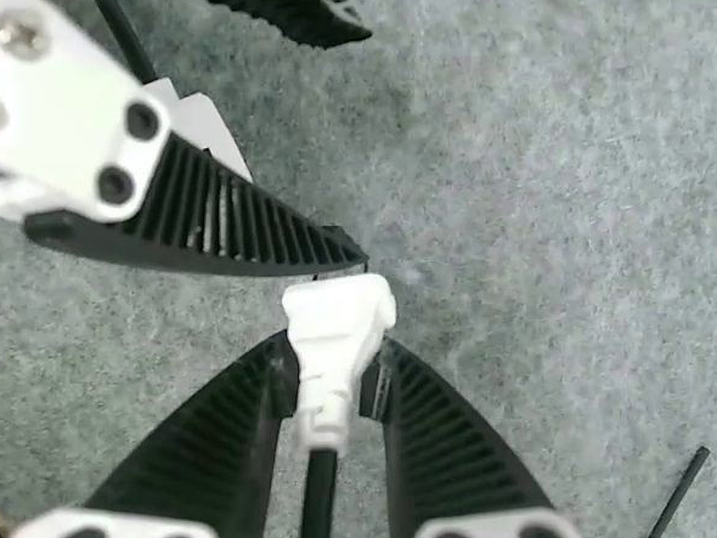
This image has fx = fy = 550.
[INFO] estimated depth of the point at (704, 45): 0.231 m
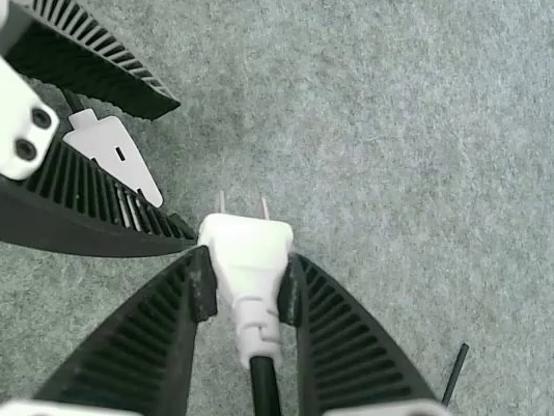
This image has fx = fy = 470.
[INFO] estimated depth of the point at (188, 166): 0.255 m
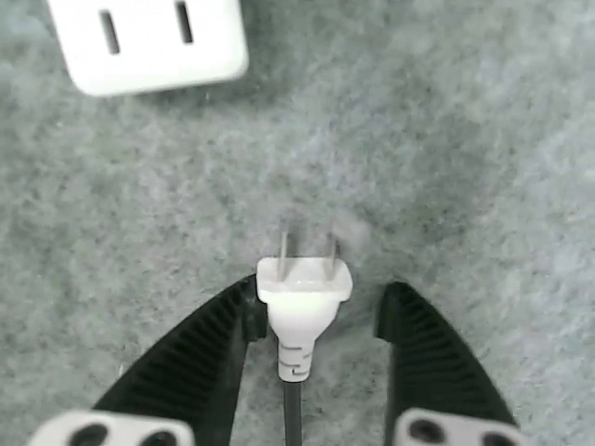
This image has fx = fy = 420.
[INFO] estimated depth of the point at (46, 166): 0.097 m
